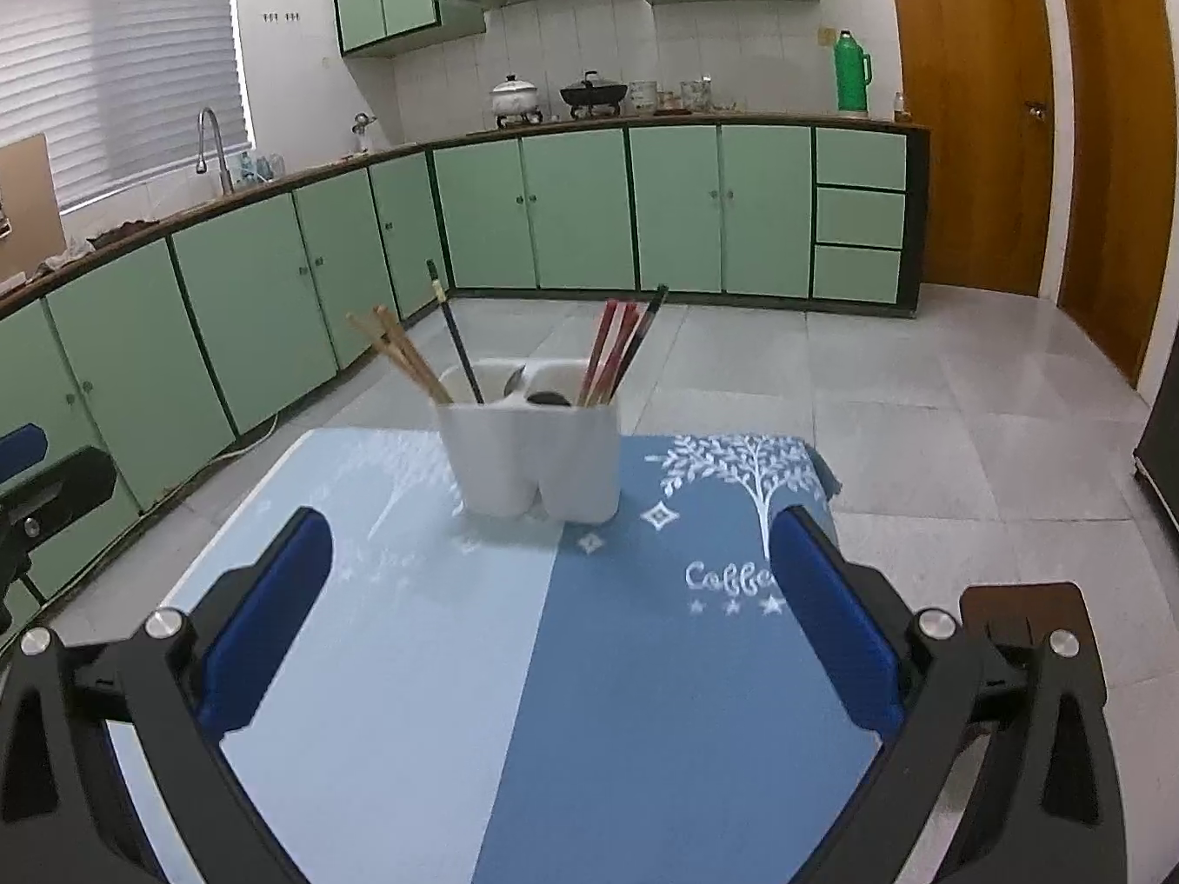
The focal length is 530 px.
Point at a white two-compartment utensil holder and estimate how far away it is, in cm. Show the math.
Pixel: (513, 449)
Endpoints: (443, 442), (619, 442)
Span in the image = 619 - 443 = 176 px
Physical span ≈ 14.2 cm
Distance from the camera = focal length × physical span / span in the image = 530 × 14.2 / 176 = 42.8 cm
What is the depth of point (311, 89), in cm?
219.5
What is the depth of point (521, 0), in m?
2.254
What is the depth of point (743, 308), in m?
2.088
